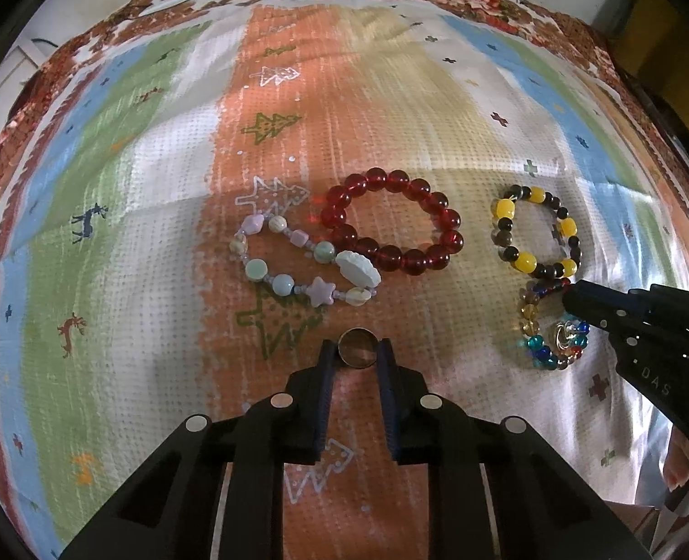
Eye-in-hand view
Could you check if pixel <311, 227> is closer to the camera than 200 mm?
yes

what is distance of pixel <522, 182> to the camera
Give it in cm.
approx. 16.6 cm

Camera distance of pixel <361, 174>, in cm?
approx. 15.8 cm

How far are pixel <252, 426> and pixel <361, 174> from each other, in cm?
approx. 14.3 cm

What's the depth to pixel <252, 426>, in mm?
approx. 66 mm

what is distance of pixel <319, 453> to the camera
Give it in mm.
approx. 66 mm

